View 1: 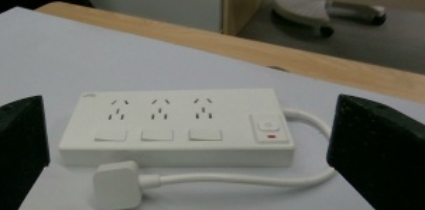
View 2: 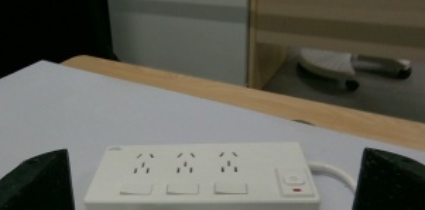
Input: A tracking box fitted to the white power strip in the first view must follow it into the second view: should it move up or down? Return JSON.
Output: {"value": "down"}
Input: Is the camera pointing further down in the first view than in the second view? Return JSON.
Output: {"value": "yes"}
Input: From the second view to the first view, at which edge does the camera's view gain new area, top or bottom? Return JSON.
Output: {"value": "bottom"}
